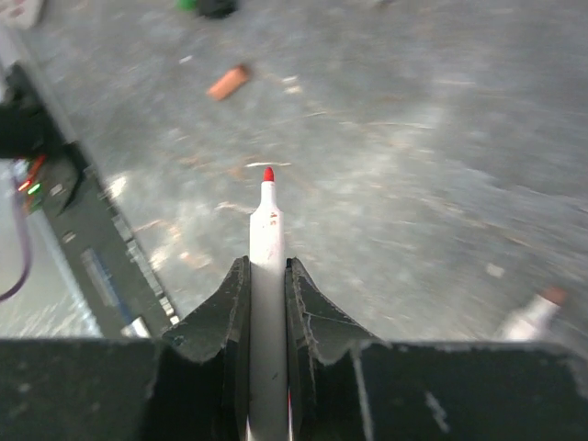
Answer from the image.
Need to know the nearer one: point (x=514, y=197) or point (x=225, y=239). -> point (x=514, y=197)
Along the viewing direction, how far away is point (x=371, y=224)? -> 240 mm
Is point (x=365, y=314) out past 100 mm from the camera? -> yes
